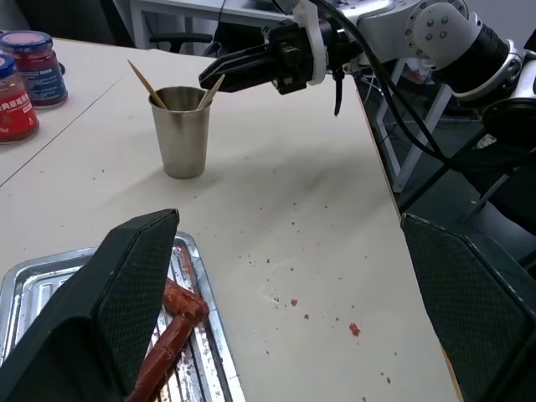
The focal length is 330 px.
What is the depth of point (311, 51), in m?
0.298
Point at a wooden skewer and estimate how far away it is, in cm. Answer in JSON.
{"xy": [157, 100], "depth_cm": 33.9}
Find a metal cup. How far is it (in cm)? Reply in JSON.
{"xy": [181, 125], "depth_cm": 32.9}
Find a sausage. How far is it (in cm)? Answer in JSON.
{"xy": [181, 301], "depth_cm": 23.2}
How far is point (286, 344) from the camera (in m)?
0.235
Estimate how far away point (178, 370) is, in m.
0.214
